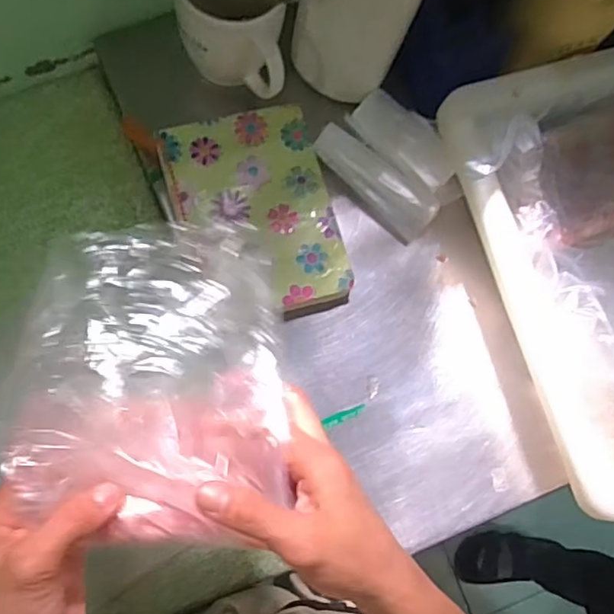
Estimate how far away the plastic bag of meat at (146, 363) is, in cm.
38.2
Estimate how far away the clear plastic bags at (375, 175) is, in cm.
58.8
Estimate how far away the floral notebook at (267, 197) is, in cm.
57.6
